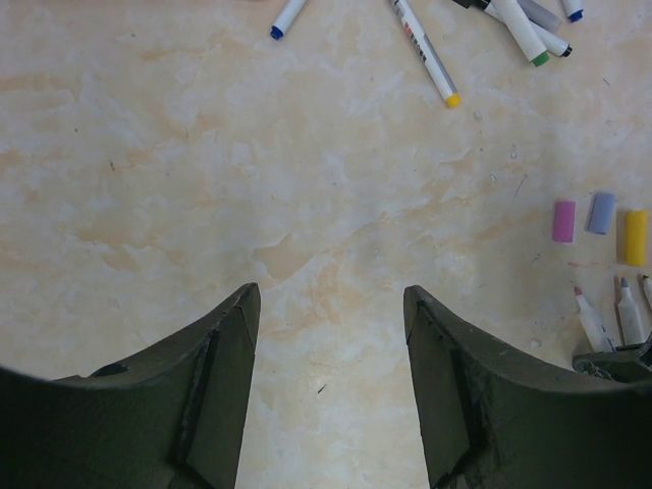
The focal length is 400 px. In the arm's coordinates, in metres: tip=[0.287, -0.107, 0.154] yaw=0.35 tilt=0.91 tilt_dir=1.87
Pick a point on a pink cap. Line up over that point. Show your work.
Pink cap: at (564, 208)
Spot straight below the gripper: (325, 279)
Error right in the image ≈ 0.179 m
Error up in the image ≈ 0.052 m
Image right, in the arm's axes = (cos(yaw), sin(yaw)) = (cos(0.35), sin(0.35)) = (0.939, 0.343)
Image up, in the arm's axes = (-sin(yaw), cos(yaw)) = (-0.343, 0.939)
Move = error right * image right + error up * image up = 0.179 * (0.939, 0.343) + 0.052 * (-0.343, 0.939) = (0.150, 0.110) m
Target = tip + move = (0.287, -0.107) + (0.150, 0.110) = (0.437, 0.003) m
Distance to move = sqrt(0.150^2 + 0.110^2) = 0.186 m
Already lined up (within 0.02 m)? 0.186 >= 0.02, so no
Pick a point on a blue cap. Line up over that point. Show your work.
Blue cap: at (603, 208)
Spot straight below the gripper: (325, 279)
Error right in the image ≈ 0.207 m
Error up in the image ≈ 0.052 m
Image right, in the arm's axes = (cos(yaw), sin(yaw)) = (cos(0.35), sin(0.35)) = (0.939, 0.343)
Image up, in the arm's axes = (-sin(yaw), cos(yaw)) = (-0.343, 0.939)
Move = error right * image right + error up * image up = 0.207 * (0.939, 0.343) + 0.052 * (-0.343, 0.939) = (0.177, 0.120) m
Target = tip + move = (0.287, -0.107) + (0.177, 0.120) = (0.464, 0.013) m
Distance to move = sqrt(0.177^2 + 0.120^2) = 0.214 m
Already lined up (within 0.02 m)? 0.214 >= 0.02, so no
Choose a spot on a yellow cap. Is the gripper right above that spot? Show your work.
Yellow cap: at (633, 229)
Spot straight below the gripper: (325, 279)
Error right in the image ≈ 0.229 m
Error up in the image ≈ 0.036 m
Image right, in the arm's axes = (cos(yaw), sin(yaw)) = (cos(0.35), sin(0.35)) = (0.939, 0.343)
Image up, in the arm's axes = (-sin(yaw), cos(yaw)) = (-0.343, 0.939)
Move = error right * image right + error up * image up = 0.229 * (0.939, 0.343) + 0.036 * (-0.343, 0.939) = (0.203, 0.112) m
Target = tip + move = (0.287, -0.107) + (0.203, 0.112) = (0.490, 0.005) m
Distance to move = sqrt(0.203^2 + 0.112^2) = 0.232 m
Lined up (within 0.02 m)? 0.232 >= 0.02, so no
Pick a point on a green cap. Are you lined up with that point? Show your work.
Green cap: at (542, 58)
Spot straight below the gripper: (325, 279)
Error right in the image ≈ 0.153 m
Error up in the image ≈ 0.155 m
Image right, in the arm's axes = (cos(yaw), sin(yaw)) = (cos(0.35), sin(0.35)) = (0.939, 0.343)
Image up, in the arm's axes = (-sin(yaw), cos(yaw)) = (-0.343, 0.939)
Move = error right * image right + error up * image up = 0.153 * (0.939, 0.343) + 0.155 * (-0.343, 0.939) = (0.091, 0.198) m
Target = tip + move = (0.287, -0.107) + (0.091, 0.198) = (0.378, 0.091) m
Distance to move = sqrt(0.091^2 + 0.198^2) = 0.218 m
Lined up (within 0.02 m)? 0.218 >= 0.02, so no
